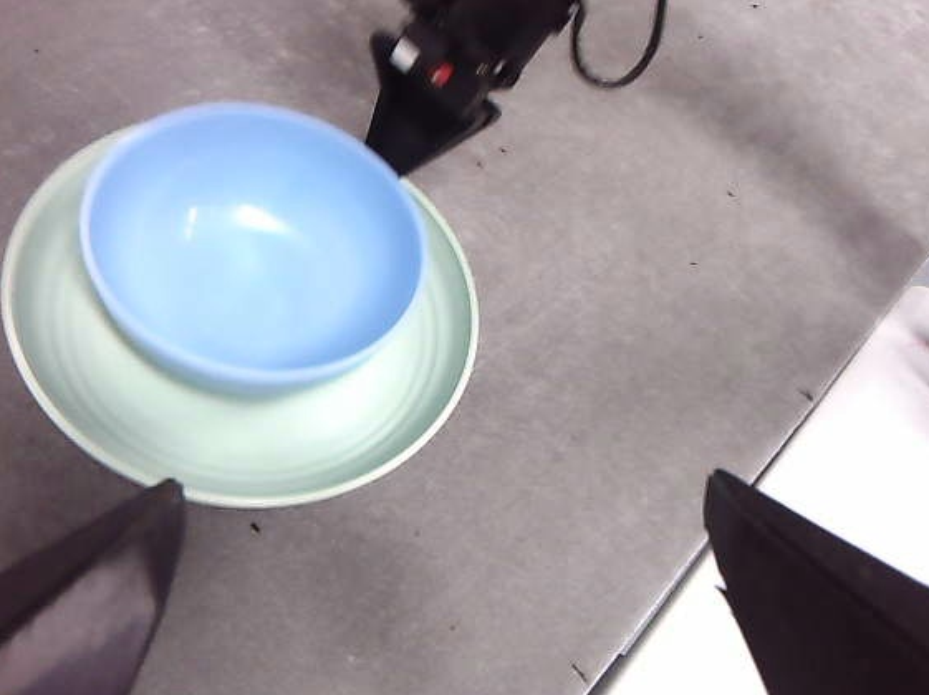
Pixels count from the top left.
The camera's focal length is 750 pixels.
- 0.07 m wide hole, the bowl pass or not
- no
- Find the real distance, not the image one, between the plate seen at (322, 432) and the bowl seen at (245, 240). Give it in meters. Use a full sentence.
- The bowl lies at a distance from the plate of about 0.090 m.
